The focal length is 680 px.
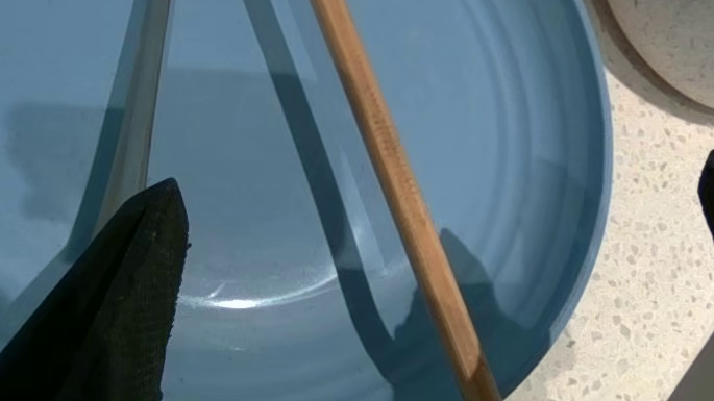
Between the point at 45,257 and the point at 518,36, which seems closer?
the point at 45,257

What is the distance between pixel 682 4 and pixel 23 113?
0.184 meters

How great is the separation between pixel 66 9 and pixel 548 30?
129 millimetres

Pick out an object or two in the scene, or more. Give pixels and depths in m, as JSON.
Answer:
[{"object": "desk", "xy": [671, 283], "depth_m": 0.211}]

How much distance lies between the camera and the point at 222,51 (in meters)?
0.176

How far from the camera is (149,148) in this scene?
16.2cm

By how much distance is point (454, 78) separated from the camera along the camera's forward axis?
0.195 metres

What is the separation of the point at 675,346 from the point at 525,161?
7.7 centimetres

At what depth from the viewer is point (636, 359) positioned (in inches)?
7.69

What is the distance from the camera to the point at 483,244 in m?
0.179

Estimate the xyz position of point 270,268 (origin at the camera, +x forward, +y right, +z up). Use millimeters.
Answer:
(161, -20, -16)

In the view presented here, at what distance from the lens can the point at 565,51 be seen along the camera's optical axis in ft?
0.644

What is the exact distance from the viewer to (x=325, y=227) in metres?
0.169

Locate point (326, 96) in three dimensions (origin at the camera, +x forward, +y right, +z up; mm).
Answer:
(182, -8, 27)

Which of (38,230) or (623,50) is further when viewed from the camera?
(623,50)

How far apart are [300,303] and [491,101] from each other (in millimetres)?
82

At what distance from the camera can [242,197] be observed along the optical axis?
0.540ft
